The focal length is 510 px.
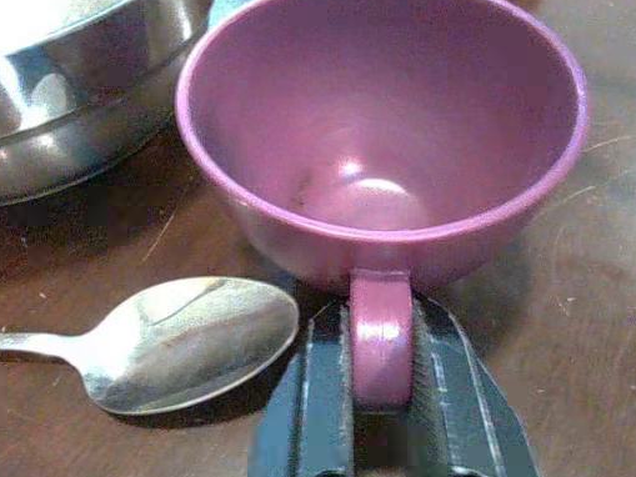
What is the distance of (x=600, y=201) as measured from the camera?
185mm

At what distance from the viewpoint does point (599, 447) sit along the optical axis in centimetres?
12.8

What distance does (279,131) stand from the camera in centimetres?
16.3

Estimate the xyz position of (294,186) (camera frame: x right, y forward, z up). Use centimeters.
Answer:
(-0.8, 16.7, 1.7)

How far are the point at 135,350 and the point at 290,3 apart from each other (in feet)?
0.364

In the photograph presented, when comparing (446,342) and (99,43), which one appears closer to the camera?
(446,342)

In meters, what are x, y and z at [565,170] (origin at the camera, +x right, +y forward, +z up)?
(0.049, 0.098, 0.013)

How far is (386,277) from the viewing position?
3.92 inches

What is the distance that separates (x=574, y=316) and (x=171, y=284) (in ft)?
0.415

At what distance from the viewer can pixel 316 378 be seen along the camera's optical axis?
7.9 cm

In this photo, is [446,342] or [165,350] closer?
[446,342]

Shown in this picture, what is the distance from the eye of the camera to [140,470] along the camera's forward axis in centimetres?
13.2

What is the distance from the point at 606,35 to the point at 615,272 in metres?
0.161

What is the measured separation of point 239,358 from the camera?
0.472 ft

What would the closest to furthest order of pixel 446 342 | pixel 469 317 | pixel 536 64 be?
pixel 446 342 < pixel 536 64 < pixel 469 317

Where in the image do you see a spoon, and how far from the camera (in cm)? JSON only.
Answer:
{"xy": [176, 332], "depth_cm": 15.2}

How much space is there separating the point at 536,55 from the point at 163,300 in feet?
0.419

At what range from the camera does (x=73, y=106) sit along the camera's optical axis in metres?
0.154
